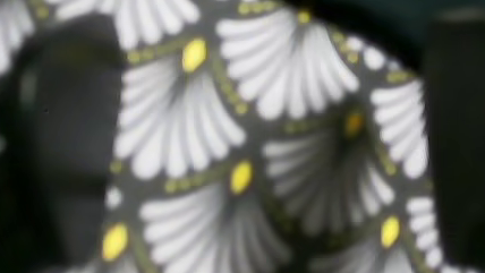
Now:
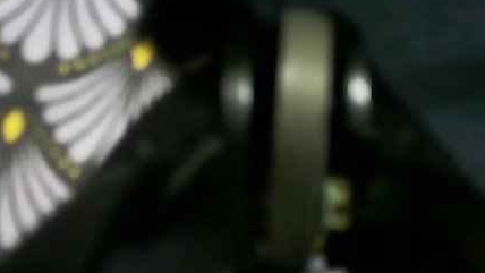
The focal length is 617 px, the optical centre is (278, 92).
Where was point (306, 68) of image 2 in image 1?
moved
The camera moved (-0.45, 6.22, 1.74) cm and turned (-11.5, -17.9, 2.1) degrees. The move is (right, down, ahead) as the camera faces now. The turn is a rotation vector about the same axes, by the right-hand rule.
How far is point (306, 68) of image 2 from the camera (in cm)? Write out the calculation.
Match in image 1: it moved, so can't triangulate
Estimated depth ≈ 9.3 cm
